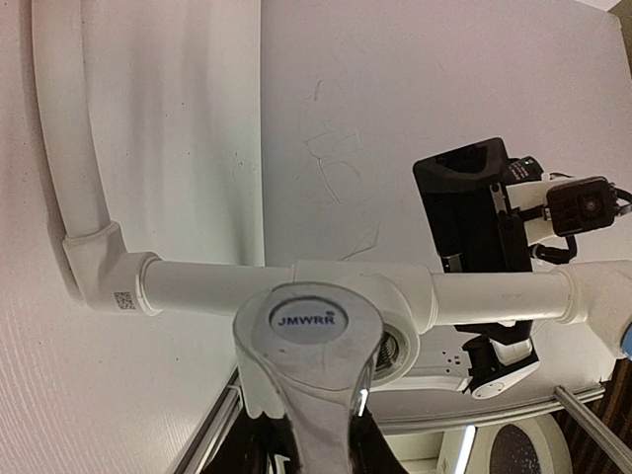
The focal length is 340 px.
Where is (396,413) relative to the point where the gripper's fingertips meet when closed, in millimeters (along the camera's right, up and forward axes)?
(208, -375, 598)

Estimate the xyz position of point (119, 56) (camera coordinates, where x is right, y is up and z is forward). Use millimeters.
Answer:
(-130, 120, 186)

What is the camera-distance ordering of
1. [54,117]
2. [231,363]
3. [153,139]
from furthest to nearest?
1. [231,363]
2. [153,139]
3. [54,117]

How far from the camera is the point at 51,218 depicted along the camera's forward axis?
0.456 feet

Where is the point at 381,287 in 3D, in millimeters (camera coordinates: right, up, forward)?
(30, -23, 133)

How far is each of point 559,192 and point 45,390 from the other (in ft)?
1.085

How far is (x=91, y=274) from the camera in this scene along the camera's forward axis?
0.468ft

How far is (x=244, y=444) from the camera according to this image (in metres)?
0.064

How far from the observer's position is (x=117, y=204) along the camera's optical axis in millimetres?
199

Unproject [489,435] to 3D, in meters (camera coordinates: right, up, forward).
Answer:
(1.941, -2.187, 2.768)

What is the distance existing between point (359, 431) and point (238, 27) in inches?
21.31

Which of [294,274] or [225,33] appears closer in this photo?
[294,274]

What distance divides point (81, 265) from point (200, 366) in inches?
8.68

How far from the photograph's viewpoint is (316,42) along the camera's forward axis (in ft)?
2.014

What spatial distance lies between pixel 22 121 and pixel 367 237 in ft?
1.958

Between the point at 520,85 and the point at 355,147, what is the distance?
406 millimetres

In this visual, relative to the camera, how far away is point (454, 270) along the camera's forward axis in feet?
0.749

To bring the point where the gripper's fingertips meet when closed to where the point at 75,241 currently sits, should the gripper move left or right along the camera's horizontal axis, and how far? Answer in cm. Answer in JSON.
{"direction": "left", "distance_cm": 11.4}

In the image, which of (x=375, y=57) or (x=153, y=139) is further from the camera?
(x=375, y=57)

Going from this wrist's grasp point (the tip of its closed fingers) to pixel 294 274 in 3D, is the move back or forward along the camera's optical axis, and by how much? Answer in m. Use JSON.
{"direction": "forward", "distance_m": 0.050}

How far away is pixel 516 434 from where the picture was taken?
2.223 meters

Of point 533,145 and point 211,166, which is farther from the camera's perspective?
point 533,145

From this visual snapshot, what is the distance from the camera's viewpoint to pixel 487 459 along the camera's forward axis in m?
2.697

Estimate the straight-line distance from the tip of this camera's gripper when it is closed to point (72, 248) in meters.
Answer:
0.131

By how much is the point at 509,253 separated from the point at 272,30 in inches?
25.03

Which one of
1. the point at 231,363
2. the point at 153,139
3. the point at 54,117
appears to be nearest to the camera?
the point at 54,117

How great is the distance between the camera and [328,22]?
607mm
